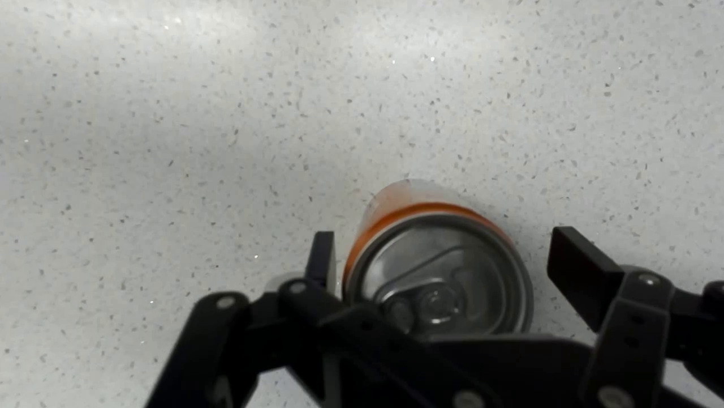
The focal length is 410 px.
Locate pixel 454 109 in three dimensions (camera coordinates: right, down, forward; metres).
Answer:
(0.047, -0.050, 0.218)

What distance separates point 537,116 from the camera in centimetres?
21.6

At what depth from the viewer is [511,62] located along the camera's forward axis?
214 mm

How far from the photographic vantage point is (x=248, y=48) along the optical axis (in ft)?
0.717

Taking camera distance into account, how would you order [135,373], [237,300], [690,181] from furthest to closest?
[135,373], [690,181], [237,300]

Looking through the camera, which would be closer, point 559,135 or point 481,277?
point 481,277

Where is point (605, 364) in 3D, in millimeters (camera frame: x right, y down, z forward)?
(46, 30, 79)

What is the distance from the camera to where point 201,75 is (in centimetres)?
22.1

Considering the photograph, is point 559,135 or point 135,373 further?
point 135,373

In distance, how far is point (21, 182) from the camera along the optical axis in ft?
0.764

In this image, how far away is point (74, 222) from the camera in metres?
0.234

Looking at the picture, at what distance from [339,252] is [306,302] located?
4.74 inches

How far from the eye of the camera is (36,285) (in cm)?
24.0

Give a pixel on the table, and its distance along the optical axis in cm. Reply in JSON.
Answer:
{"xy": [141, 142], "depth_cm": 22.7}

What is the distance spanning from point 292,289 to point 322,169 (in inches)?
4.64

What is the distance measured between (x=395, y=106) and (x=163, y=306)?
0.564ft

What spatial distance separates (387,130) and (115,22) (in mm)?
155

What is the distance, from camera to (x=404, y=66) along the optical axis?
0.216 metres
